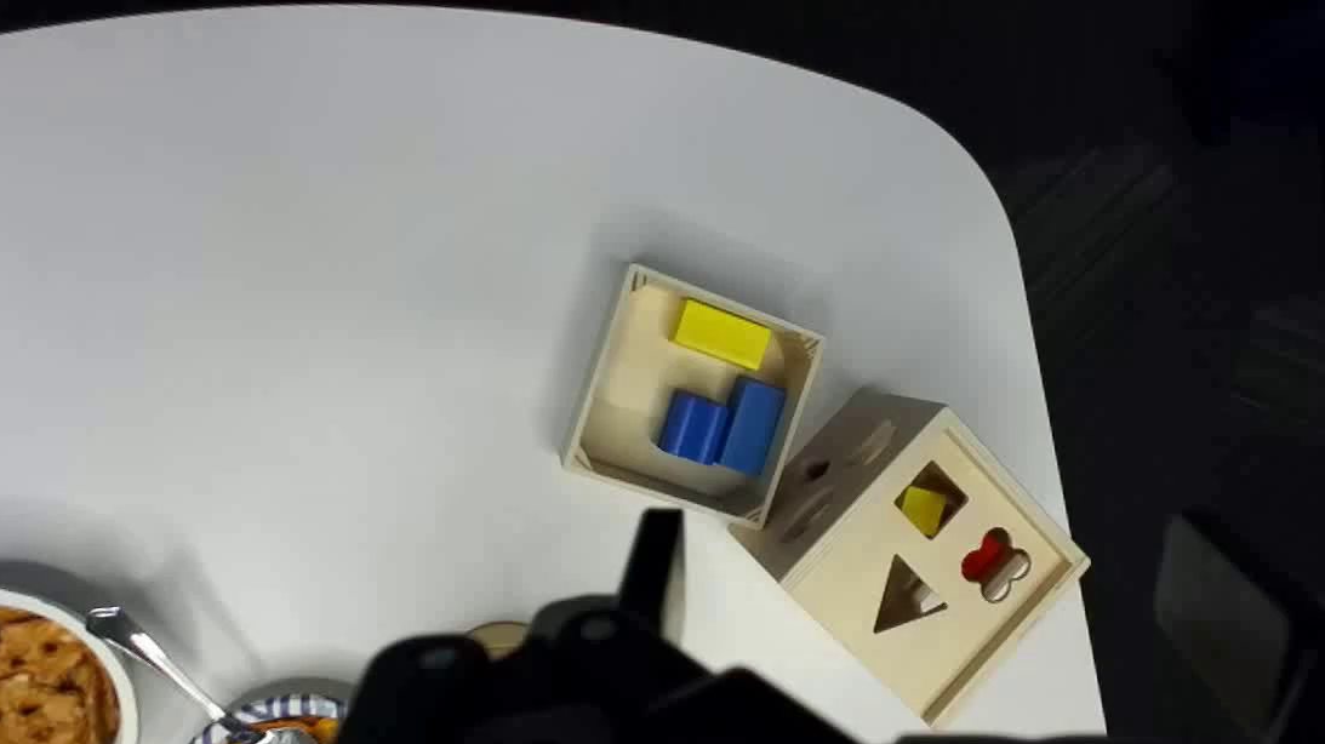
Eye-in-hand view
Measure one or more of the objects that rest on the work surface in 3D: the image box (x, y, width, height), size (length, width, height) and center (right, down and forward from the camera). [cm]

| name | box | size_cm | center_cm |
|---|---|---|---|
| wooden shape sorter box | [731, 389, 358, 337] | [17.8, 14.9, 12.4] | [16.1, 11.5, 57.1] |
| wooden shape sorter box | [562, 264, 261, 263] | [14.1, 13.6, 3.2] | [2.1, 1.9, 59.3] |

